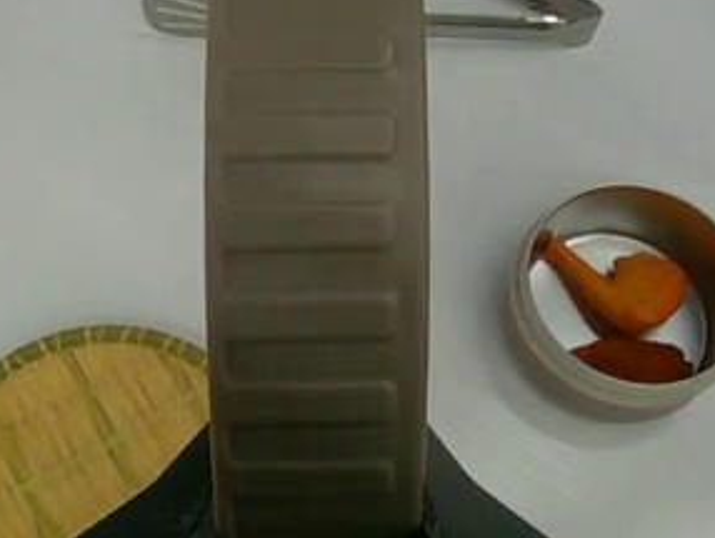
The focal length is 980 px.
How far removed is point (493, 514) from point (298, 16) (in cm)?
5.2

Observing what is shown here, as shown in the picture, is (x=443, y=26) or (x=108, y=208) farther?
(x=443, y=26)

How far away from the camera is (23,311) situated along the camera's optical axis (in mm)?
514

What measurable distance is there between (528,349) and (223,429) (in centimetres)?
40.2

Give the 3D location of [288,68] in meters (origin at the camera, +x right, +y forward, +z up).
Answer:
(-0.006, 0.089, 0.018)

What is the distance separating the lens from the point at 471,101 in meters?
0.586

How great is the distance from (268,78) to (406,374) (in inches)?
1.16

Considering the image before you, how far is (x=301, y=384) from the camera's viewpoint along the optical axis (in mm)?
89

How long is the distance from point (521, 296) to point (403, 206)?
401 millimetres

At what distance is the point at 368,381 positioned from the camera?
89 millimetres

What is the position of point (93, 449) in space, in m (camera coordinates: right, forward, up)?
(-0.131, 0.475, -0.089)

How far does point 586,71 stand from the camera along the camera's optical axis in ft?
1.965

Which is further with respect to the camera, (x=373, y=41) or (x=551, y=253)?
(x=551, y=253)

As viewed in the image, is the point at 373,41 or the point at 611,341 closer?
the point at 373,41

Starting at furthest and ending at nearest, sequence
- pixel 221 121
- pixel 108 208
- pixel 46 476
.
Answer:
pixel 108 208 → pixel 46 476 → pixel 221 121

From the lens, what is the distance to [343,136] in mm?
88

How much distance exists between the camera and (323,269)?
8.7 centimetres

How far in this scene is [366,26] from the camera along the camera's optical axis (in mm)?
91

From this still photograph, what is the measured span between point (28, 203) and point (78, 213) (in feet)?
0.098

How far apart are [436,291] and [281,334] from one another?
0.446 meters

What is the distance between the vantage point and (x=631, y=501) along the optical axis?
0.485 meters

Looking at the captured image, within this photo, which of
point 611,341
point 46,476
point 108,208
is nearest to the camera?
point 46,476

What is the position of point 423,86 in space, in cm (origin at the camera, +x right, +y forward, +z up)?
(0.6, 9.1, 1.7)
